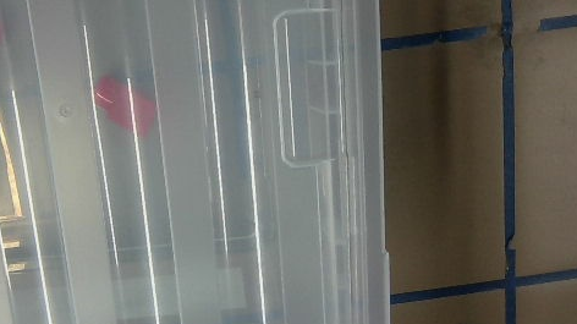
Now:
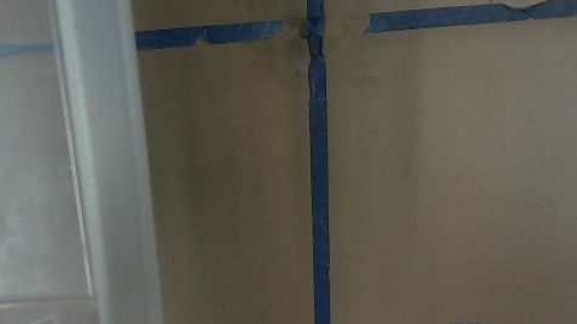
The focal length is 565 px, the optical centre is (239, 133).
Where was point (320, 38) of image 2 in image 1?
[510, 35]
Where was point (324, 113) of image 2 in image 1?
[512, 82]
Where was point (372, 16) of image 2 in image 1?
[541, 21]
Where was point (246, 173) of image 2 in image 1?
[462, 124]
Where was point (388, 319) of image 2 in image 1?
[552, 223]
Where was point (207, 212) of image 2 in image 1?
[437, 151]
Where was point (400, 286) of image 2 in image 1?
[560, 199]
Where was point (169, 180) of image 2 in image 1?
[414, 130]
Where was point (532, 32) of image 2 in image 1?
out of view
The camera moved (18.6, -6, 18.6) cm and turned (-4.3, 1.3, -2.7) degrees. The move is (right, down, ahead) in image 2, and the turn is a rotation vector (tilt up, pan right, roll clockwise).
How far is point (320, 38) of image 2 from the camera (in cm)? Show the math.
Same point in image 1: (510, 35)
Lens distortion: small
Corrected for the turn = (510, 35) rotated by (4.3, -1.3, 2.7) degrees = (504, 5)
Parallax in x = 504 - 320 = 184 px
Pixels from centre = 504 - 239 = 265 px
Depth = (focal length * move right - pixels from centre * move ahead) / parallax = (565 * 18.6 - 265 * 18.6) / 184 = (10509 - 4929) / 184 = 5580 / 184 = 30.3 cm
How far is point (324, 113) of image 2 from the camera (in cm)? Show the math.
Same point in image 1: (512, 82)
Lens distortion: small
Corrected for the turn = (512, 82) rotated by (4.3, -1.3, 2.7) degrees = (502, 52)
Parallax in x = 502 - 324 = 178 px
Pixels from centre = 502 - 239 = 263 px
Depth = (focal length * move right - pixels from centre * move ahead) / parallax = (565 * 18.6 - 263 * 18.6) / 178 = (10509 - 4891.8) / 178 = 5617.2 / 178 = 31.6 cm
